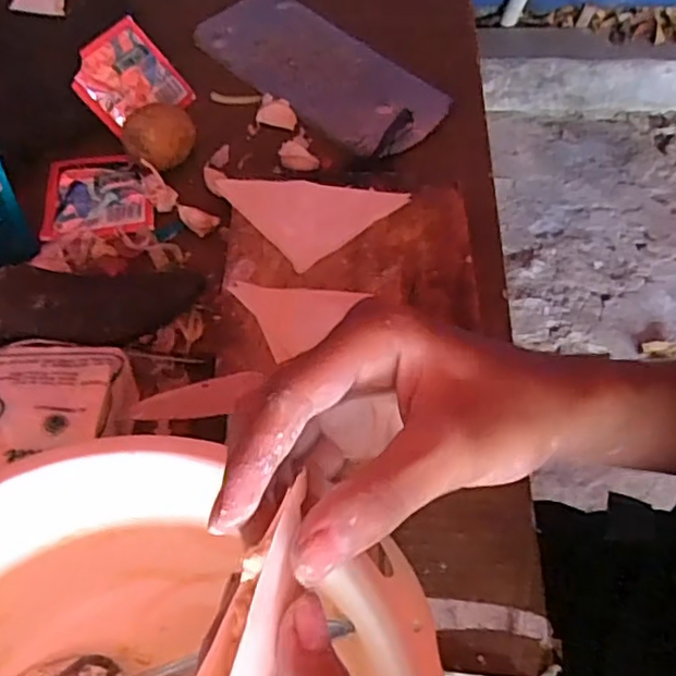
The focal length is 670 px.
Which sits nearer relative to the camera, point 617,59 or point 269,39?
point 269,39

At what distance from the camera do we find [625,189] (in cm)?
157.8

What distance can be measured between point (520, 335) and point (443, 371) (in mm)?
1166

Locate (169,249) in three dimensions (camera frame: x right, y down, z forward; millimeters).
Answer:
(-117, -62, 466)

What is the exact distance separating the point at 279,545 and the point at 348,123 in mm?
404

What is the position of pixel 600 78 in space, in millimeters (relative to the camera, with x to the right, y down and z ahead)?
(640, -633, 1612)

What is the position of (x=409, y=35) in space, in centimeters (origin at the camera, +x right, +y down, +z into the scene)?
(6.6, -27.8, 60.5)

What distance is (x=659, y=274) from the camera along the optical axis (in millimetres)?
1429

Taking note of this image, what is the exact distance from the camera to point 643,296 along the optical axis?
1.40 metres

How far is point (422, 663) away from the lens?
0.836ft

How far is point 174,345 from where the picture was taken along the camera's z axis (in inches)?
17.09

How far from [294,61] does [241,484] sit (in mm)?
474

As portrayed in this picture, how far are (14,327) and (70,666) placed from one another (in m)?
0.19

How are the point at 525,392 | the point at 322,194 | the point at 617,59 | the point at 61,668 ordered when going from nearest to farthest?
the point at 525,392, the point at 61,668, the point at 322,194, the point at 617,59

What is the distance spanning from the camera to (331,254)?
0.45 metres

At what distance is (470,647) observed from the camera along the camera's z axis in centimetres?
34.6

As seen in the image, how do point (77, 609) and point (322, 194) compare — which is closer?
point (77, 609)

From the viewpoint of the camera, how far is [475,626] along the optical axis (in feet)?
1.15

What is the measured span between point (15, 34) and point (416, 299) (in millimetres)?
463

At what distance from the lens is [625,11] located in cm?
163.5

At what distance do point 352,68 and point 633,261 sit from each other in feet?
3.56

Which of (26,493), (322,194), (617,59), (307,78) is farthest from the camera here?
(617,59)
